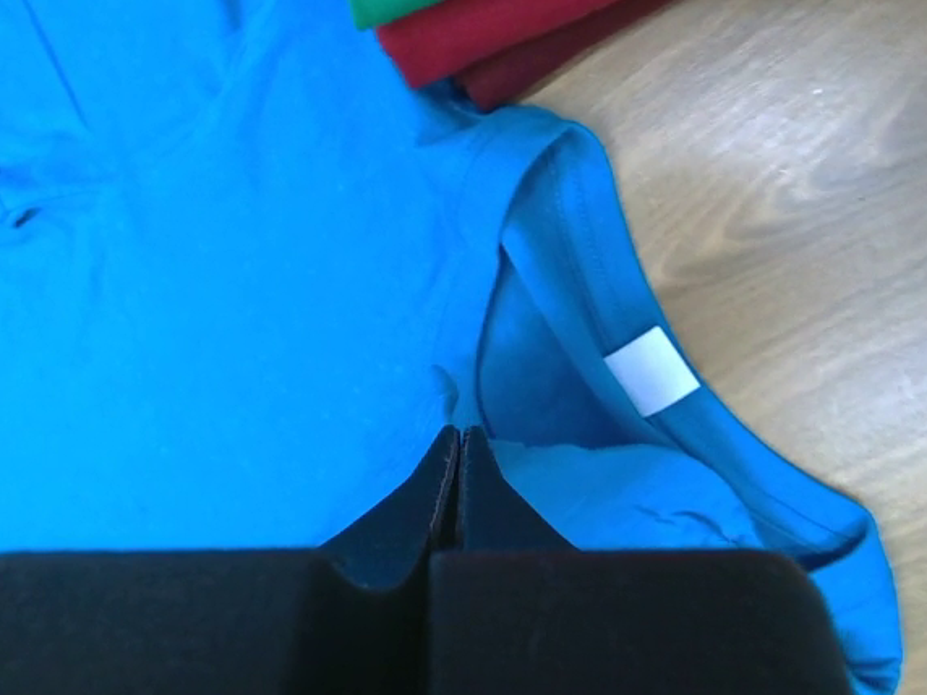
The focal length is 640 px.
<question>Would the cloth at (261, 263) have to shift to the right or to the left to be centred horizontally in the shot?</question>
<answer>right</answer>
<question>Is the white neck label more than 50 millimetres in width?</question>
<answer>no</answer>
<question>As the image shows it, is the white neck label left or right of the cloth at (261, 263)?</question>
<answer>right</answer>
